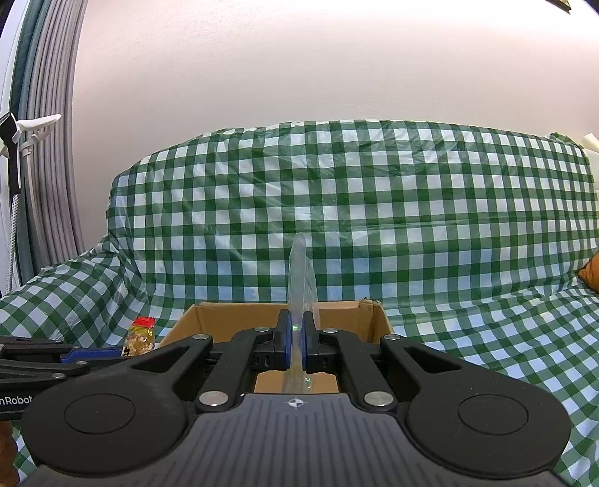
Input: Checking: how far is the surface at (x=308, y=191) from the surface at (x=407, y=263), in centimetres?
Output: The distance is about 26.4 centimetres.
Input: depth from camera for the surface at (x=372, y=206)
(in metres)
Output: Looks like 0.583 metres.
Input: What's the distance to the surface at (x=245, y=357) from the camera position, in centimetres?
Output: Estimated at 8.1 centimetres.
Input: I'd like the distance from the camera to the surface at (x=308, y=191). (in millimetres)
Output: Roughly 595 millimetres from the viewpoint.
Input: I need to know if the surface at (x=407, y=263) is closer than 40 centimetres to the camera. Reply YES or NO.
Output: NO.
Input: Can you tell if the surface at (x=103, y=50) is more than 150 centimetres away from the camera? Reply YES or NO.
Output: NO.
